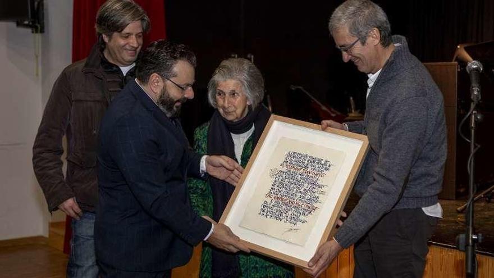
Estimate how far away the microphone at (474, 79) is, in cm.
236.9
